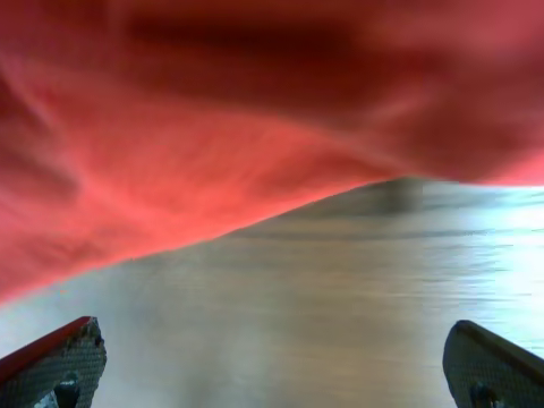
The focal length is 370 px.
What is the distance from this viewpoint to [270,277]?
14.3 centimetres

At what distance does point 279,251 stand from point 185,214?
36 mm

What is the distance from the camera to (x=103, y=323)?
7.86 inches

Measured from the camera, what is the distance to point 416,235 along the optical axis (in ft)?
0.375

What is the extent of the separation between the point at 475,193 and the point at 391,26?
0.051 meters

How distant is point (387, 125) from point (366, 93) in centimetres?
1.0

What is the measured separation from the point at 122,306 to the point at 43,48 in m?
0.124

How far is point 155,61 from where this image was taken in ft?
0.331

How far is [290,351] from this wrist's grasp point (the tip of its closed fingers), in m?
0.084

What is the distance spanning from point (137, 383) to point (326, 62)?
0.768 feet

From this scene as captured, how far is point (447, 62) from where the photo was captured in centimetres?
8.4

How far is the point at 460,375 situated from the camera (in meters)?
0.088

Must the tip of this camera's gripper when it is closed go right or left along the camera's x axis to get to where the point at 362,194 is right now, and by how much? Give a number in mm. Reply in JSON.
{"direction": "right", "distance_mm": 27}

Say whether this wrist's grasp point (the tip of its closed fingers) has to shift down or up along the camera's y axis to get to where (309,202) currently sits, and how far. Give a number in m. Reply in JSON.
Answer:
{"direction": "up", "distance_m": 0.035}

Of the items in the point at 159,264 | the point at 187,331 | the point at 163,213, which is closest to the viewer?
the point at 163,213

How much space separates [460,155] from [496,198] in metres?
0.018

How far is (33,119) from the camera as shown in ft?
0.401

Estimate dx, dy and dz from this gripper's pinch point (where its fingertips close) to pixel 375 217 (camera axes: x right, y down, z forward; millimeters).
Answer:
(32, -30, 19)

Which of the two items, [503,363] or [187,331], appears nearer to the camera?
[503,363]

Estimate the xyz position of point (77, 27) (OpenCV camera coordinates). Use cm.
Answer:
(-5.3, -4.8, 10.0)

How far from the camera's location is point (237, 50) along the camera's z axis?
0.093 meters

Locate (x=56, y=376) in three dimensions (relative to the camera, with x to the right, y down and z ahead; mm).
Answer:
(-45, 36, 76)

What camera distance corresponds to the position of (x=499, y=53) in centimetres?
8.0

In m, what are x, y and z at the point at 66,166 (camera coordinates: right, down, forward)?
(-0.073, -0.014, 0.130)

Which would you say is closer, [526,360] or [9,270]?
[526,360]

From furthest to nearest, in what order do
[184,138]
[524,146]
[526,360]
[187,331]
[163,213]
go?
[187,331], [163,213], [184,138], [524,146], [526,360]
